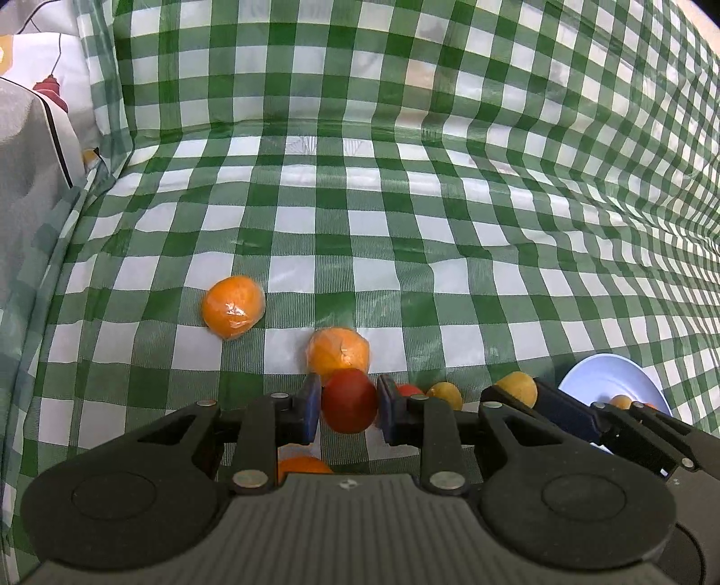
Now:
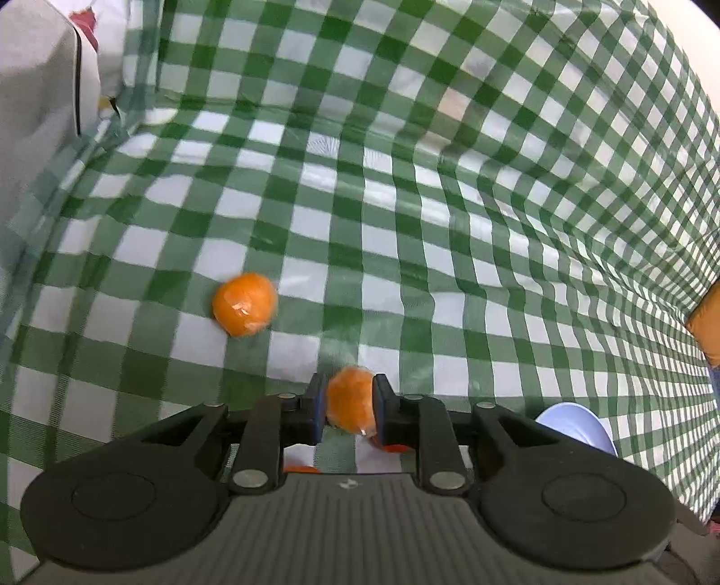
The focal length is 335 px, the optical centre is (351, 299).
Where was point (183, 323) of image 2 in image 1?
[179, 334]
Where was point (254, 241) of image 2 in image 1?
[239, 248]
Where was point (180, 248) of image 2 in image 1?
[171, 267]
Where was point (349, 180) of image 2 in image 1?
[330, 171]
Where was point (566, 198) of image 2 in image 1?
[565, 144]
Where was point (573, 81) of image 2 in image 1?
[535, 21]
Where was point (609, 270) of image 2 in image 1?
[629, 210]
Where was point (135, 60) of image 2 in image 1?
[105, 110]
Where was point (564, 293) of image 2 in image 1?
[581, 240]
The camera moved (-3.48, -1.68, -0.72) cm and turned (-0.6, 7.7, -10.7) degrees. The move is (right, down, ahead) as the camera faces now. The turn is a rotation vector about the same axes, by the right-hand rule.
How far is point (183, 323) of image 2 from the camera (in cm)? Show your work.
In image 1: (179, 334)
Lens distortion: too large to triangulate
Depth by eye ≈ 18.3 cm
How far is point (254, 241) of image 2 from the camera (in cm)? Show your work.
In image 1: (239, 248)
Lens distortion: small
Without the rotation = (239, 248) rotated by (0.6, -7.7, 10.7) degrees = (199, 216)
Parallax in x = 199 - 254 = -55 px
Pixels from centre = 199 - 351 = -152 px
Depth = (focal length * move right - pixels from centre * move ahead) / parallax = (335 * (-3.48) - (-152) * (-0.72)) / (-55) = (-1165.8 - 109.44) / (-55) = -1275.24 / (-55) = 23.2 cm
